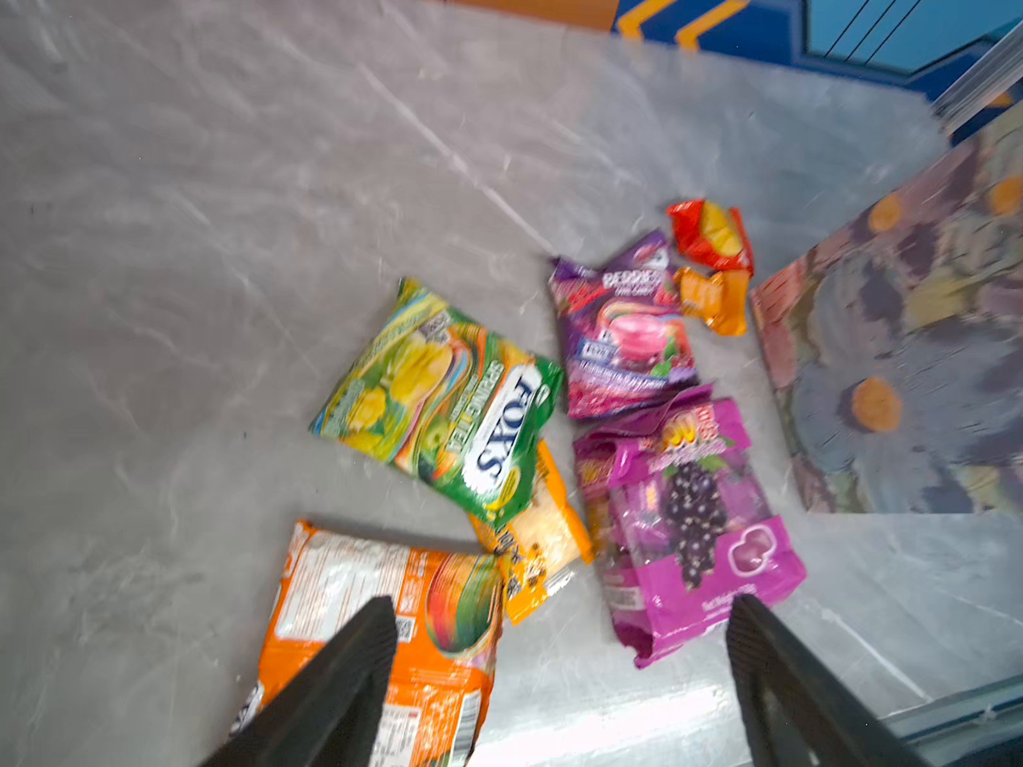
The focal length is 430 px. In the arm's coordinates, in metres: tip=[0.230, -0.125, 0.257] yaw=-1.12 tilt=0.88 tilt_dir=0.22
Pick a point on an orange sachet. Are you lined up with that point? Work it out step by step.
Orange sachet: pixel (711, 298)
Spot straight below the gripper: (475, 582)
Error right in the image ≈ 0.214 m
Error up in the image ≈ 0.235 m
Image right, in the arm's axes = (cos(yaw), sin(yaw)) = (cos(-1.12), sin(-1.12)) = (0.436, -0.900)
Image up, in the arm's axes = (-sin(yaw), cos(yaw)) = (0.900, 0.436)
Move = error right × image right + error up × image up = 0.214 × (0.436, -0.900) + 0.235 × (0.900, 0.436) = (0.305, -0.090) m
New position = tip + move = (0.230, -0.125) + (0.305, -0.090) = (0.535, -0.215) m
Distance to move = √(0.305² + (-0.090)²) = 0.318 m
Lined up (within 0.02 m)? 0.318 ≥ 0.02, so no
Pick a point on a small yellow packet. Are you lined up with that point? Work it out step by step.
Small yellow packet: pixel (542, 538)
Spot straight below the gripper: (475, 582)
Error right in the image ≈ 0.048 m
Error up in the image ≈ 0.027 m
Image right, in the arm's axes = (cos(yaw), sin(yaw)) = (cos(-1.12), sin(-1.12)) = (0.436, -0.900)
Image up, in the arm's axes = (-sin(yaw), cos(yaw)) = (0.900, 0.436)
Move = error right × image right + error up × image up = 0.048 × (0.436, -0.900) + 0.027 × (0.900, 0.436) = (0.045, -0.031) m
New position = tip + move = (0.230, -0.125) + (0.045, -0.031) = (0.275, -0.156) m
Distance to move = √(0.045² + (-0.031)²) = 0.055 m
Lined up (within 0.02 m)? 0.055 ≥ 0.02, so no
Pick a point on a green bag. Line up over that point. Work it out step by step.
Green bag: pixel (443, 404)
Spot straight below the gripper: (475, 582)
Error right in the image ≈ -0.031 m
Error up in the image ≈ 0.111 m
Image right, in the arm's axes = (cos(yaw), sin(yaw)) = (cos(-1.12), sin(-1.12)) = (0.436, -0.900)
Image up, in the arm's axes = (-sin(yaw), cos(yaw)) = (0.900, 0.436)
Move = error right × image right + error up × image up = -0.031 × (0.436, -0.900) + 0.111 × (0.900, 0.436) = (0.086, 0.076) m
New position = tip + move = (0.230, -0.125) + (0.086, 0.076) = (0.316, -0.049) m
Distance to move = √(0.086² + 0.076²) = 0.115 m
Already lined up (within 0.02 m)? 0.115 ≥ 0.02, so no
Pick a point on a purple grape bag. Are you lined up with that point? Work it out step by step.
Purple grape bag: pixel (689, 525)
Spot straight below the gripper: (475, 582)
Error right in the image ≈ 0.144 m
Error up in the image ≈ 0.033 m
Image right, in the arm's axes = (cos(yaw), sin(yaw)) = (cos(-1.12), sin(-1.12)) = (0.436, -0.900)
Image up, in the arm's axes = (-sin(yaw), cos(yaw)) = (0.900, 0.436)
Move = error right × image right + error up × image up = 0.144 × (0.436, -0.900) + 0.033 × (0.900, 0.436) = (0.092, -0.115) m
New position = tip + move = (0.230, -0.125) + (0.092, -0.115) = (0.322, -0.240) m
Distance to move = √(0.092² + (-0.115)²) = 0.147 m
Lined up (within 0.02 m)? 0.147 ≥ 0.02, so no
